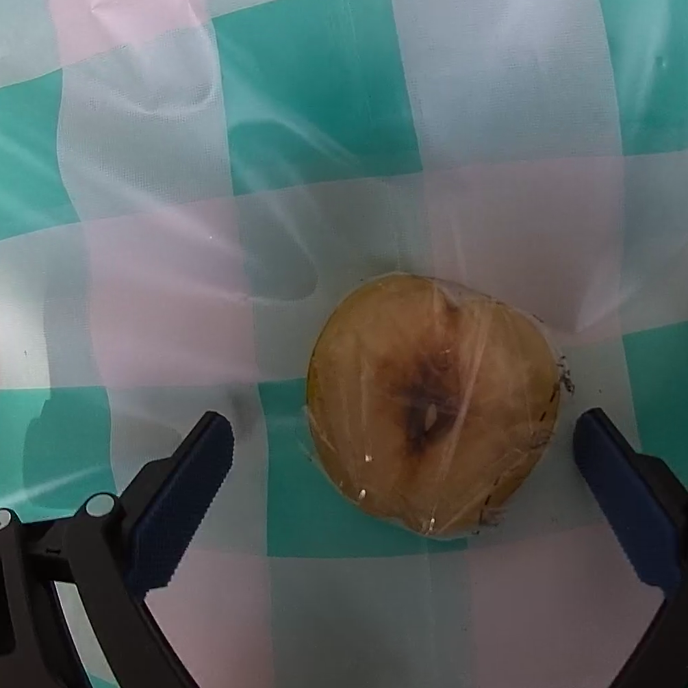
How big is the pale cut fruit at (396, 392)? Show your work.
Actual size ≈ 6.1 cm
Opposite edges: (310, 358), (543, 450)
Size in the image = sqrt((543 - 310)^2 + (450 - 358)^2) = 251 px
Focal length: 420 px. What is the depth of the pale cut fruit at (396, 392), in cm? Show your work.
Distance = focal length * actual size / size in the image = 420 * 6.1 / 251 = 10.2 cm
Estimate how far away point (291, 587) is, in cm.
9.4
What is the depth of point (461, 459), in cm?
9.3
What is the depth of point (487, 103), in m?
0.100
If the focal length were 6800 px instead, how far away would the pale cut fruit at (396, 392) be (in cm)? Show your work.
Distance = focal length * actual size / size in the image = 6800 * 6.1 / 251 = 165.3 cm
